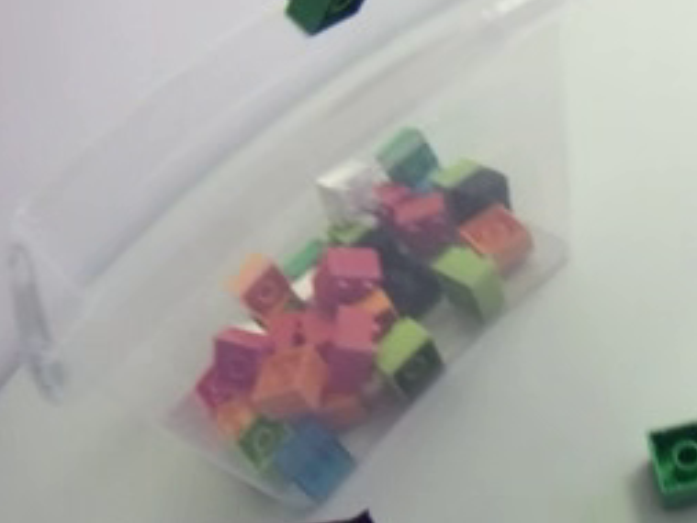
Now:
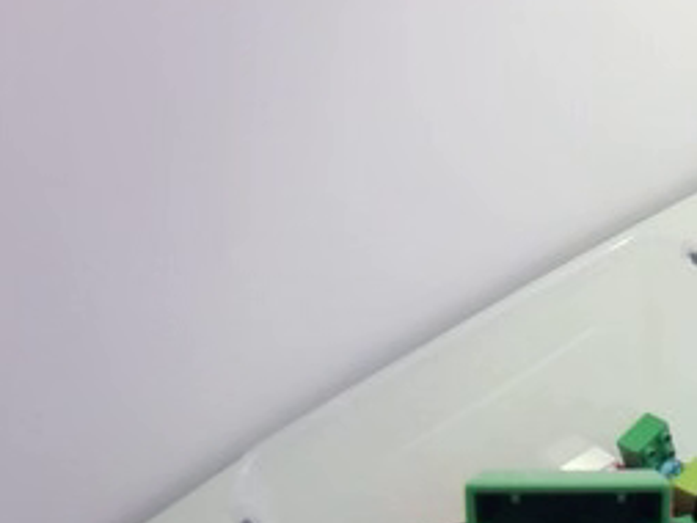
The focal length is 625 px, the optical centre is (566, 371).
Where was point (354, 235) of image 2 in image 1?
[169, 52]
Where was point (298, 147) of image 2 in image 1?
out of view
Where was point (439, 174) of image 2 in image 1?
out of view
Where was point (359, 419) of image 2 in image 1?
[113, 148]
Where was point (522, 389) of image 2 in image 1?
[263, 105]
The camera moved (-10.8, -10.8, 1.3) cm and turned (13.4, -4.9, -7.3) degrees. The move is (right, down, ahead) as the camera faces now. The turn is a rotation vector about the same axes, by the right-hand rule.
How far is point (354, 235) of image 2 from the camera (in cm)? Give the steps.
In image 1: (169, 52)
Lens distortion: too large to triangulate
Estimated depth ≈ 52.2 cm
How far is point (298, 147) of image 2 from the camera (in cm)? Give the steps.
In image 1: out of view, so can't triangulate
Estimated depth ≈ 44.9 cm
